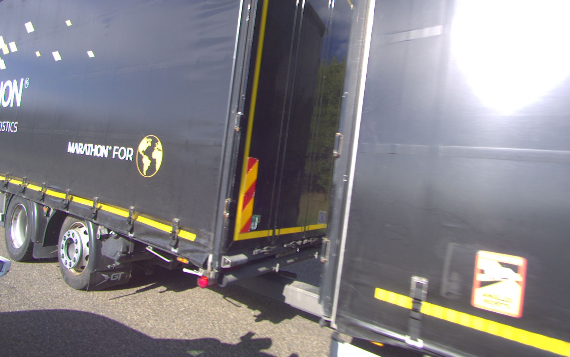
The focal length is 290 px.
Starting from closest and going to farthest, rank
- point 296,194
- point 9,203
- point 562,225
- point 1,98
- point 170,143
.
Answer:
point 562,225
point 170,143
point 296,194
point 9,203
point 1,98

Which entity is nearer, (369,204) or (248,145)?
(369,204)

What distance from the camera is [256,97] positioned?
2.00m

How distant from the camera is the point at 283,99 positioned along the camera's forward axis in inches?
90.6

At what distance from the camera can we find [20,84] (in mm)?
4184

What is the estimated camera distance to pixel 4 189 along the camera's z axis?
4.24 meters

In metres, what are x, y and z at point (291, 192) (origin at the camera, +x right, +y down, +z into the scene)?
(0.05, 0.06, 2.69)

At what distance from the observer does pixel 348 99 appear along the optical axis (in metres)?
1.62

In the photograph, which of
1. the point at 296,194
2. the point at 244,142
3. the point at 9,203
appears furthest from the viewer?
the point at 9,203

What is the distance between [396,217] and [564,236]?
630mm

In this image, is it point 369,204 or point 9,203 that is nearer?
point 369,204

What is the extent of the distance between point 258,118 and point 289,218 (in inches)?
35.3

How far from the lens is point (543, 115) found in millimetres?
1215

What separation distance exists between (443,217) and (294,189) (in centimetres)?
129

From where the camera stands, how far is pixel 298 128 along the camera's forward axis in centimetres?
242

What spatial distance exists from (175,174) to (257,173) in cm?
71

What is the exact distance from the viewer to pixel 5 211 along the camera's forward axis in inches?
170

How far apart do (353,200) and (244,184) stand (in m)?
0.89

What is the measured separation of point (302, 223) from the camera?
2902mm

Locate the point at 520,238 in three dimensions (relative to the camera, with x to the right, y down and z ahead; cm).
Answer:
(97, 21, 121)

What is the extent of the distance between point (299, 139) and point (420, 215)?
4.36 feet

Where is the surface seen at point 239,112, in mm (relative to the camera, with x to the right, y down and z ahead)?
(-335, -511, 2114)

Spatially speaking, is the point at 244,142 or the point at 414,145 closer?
the point at 414,145
